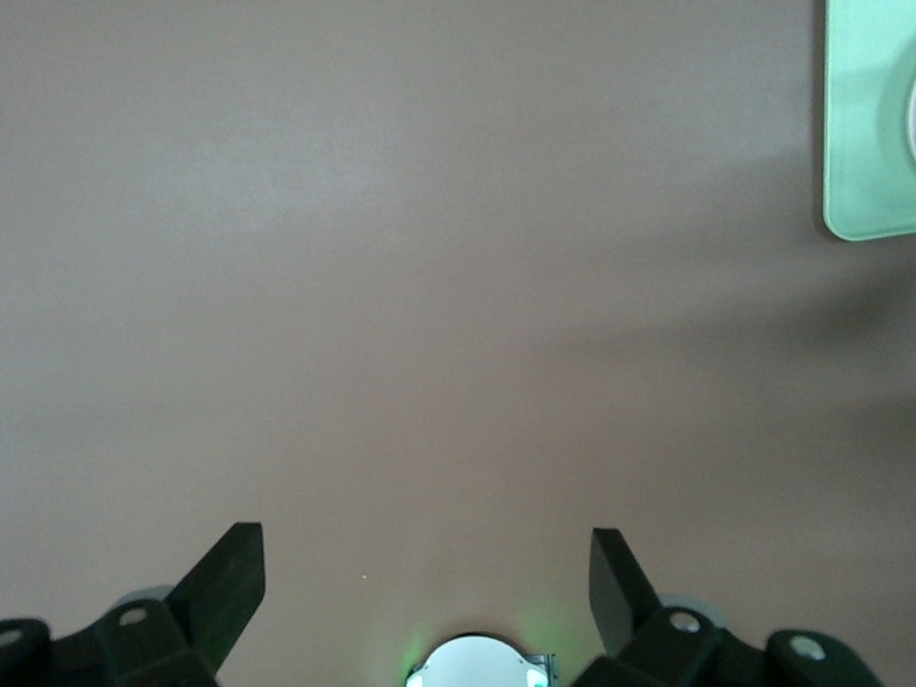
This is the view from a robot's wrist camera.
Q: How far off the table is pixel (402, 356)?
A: 0.000 m
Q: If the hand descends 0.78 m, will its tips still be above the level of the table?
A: No
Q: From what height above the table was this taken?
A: 0.605 m
